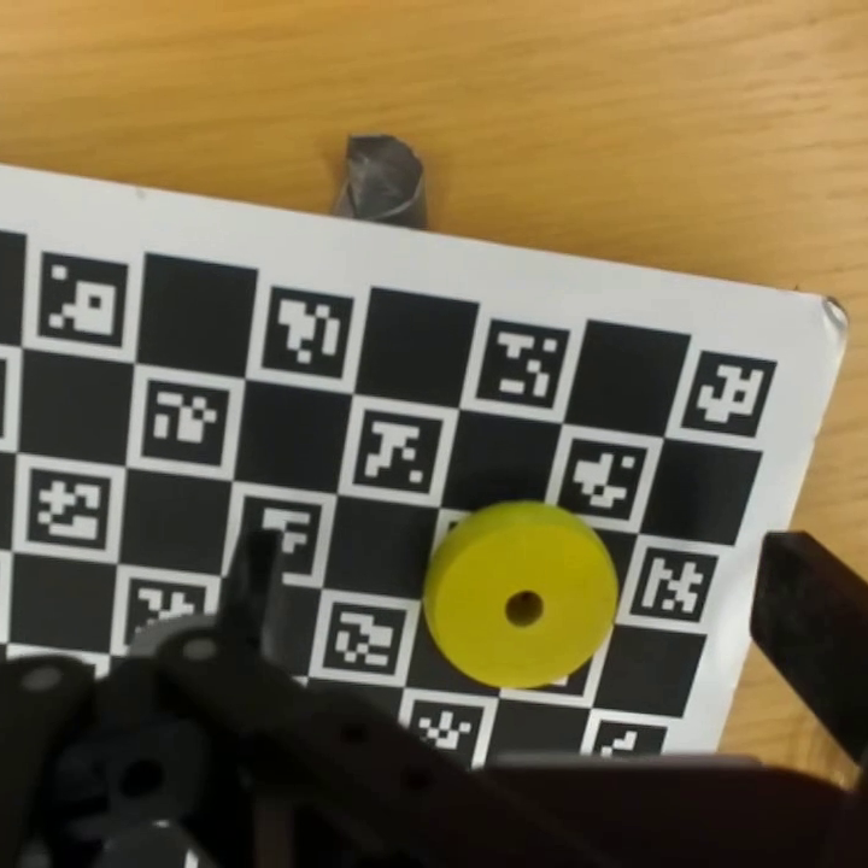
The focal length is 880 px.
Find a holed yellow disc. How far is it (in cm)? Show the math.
Pixel: (521, 594)
Endpoints: (424, 594), (616, 594)
Size in the image = 616 - 424 = 192 px
Physical size ≈ 3.6 cm
Depth = focal length × physical size / size in the image = 880 × 3.6 / 192 = 16.5 cm
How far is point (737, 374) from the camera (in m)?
0.166
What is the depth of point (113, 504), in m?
0.168
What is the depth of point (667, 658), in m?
0.183
